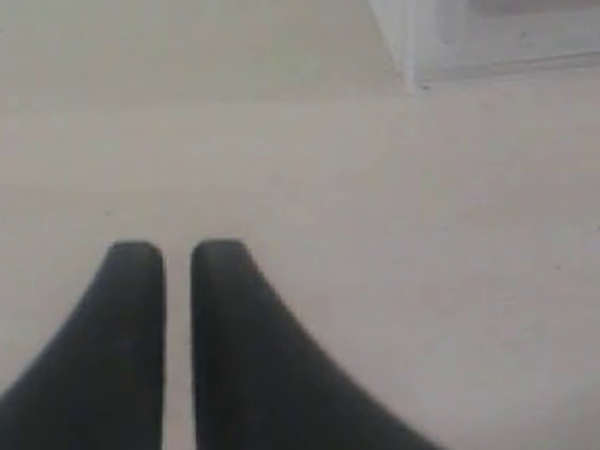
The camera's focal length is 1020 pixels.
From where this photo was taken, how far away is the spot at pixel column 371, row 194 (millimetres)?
approximately 421 millimetres
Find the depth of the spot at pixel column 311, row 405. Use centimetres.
approximately 8.3 centimetres
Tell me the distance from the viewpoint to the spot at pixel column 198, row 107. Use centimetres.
approximately 47.0 centimetres
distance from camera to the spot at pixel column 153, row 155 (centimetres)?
approximately 44.2 centimetres
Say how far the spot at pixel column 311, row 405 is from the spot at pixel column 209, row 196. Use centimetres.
approximately 34.1 centimetres
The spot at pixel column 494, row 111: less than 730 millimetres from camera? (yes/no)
yes
